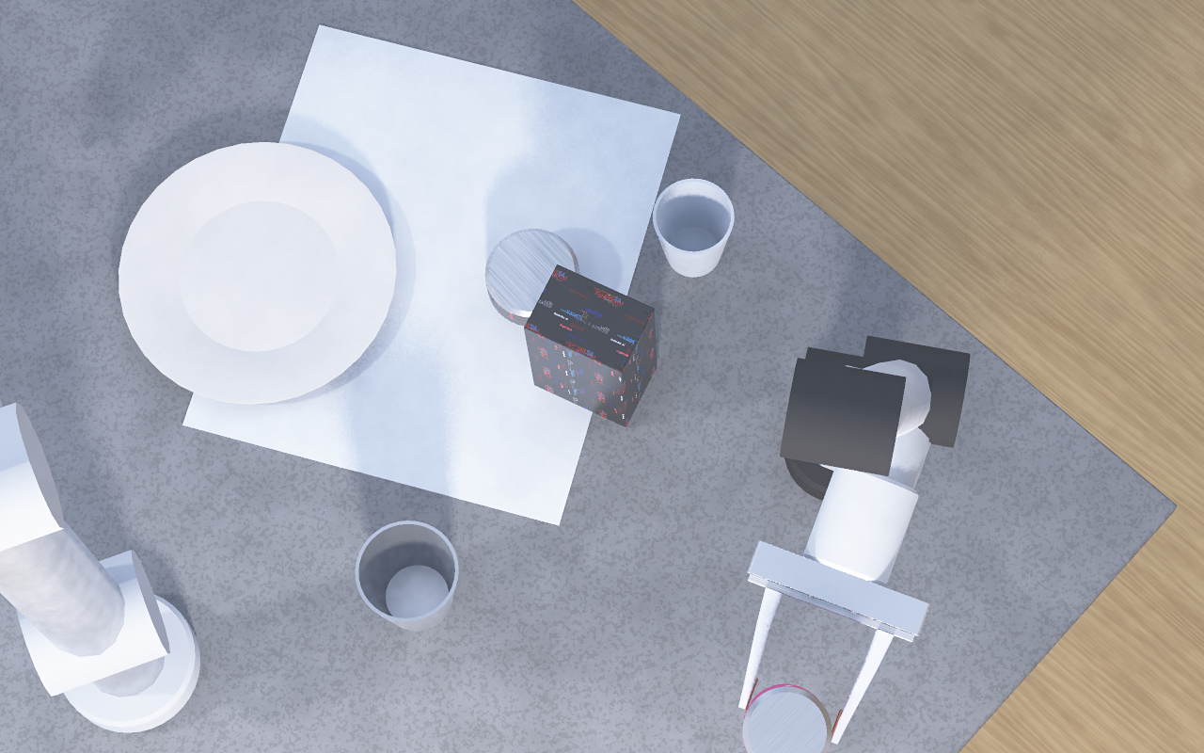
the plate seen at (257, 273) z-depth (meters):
2.5
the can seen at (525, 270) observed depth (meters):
2.5
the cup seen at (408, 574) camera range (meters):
2.4
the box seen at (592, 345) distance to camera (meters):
2.3
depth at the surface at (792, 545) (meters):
2.4
